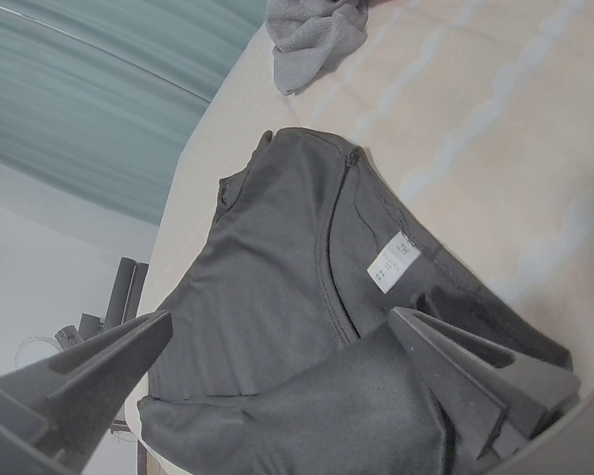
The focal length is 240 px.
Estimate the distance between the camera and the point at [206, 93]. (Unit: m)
Approximately 1.36 m.
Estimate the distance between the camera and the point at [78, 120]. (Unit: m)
Approximately 1.29 m.
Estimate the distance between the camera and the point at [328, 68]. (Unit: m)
Approximately 0.25 m.
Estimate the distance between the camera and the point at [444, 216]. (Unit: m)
Approximately 0.12 m.
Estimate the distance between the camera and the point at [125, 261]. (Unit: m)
Approximately 2.03 m.
